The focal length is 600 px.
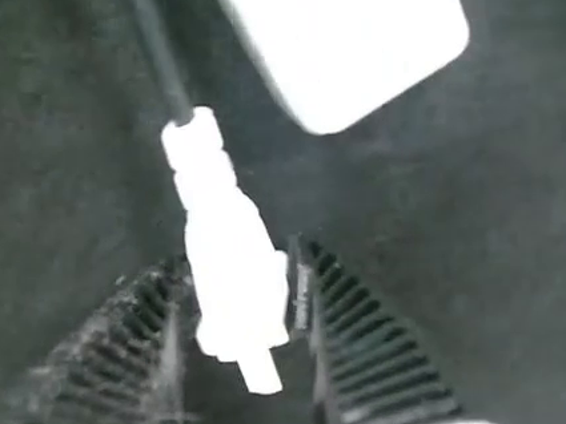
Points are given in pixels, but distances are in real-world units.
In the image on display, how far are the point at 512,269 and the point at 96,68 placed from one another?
10.8 cm

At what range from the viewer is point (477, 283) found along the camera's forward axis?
0.15 metres

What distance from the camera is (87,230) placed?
119 millimetres

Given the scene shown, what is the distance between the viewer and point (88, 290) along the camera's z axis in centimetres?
12.3

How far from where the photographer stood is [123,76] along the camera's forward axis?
0.11 m

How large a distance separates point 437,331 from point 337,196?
0.153 ft

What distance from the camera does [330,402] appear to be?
0.09 metres

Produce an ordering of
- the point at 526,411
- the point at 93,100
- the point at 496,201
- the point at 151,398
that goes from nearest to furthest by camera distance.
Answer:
the point at 151,398
the point at 93,100
the point at 496,201
the point at 526,411

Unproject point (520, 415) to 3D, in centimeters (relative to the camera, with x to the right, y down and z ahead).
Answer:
(6.4, 5.5, 17.0)

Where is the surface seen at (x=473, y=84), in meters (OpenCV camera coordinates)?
(0.041, -0.028, 0.132)

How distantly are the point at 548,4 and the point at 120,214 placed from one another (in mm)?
101

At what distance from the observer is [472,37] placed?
12.8cm

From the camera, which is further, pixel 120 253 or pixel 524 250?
pixel 524 250

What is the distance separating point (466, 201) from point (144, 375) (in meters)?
0.09

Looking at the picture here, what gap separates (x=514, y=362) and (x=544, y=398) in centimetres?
1.7

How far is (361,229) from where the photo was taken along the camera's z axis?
13.6 cm

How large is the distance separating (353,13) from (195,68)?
0.106 feet

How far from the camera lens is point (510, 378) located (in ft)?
0.54

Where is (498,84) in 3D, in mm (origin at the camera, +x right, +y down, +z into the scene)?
(47, -28, 133)

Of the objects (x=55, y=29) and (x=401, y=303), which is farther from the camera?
(x=401, y=303)

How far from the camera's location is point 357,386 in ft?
0.30

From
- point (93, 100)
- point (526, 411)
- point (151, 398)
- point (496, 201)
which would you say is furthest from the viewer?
point (526, 411)
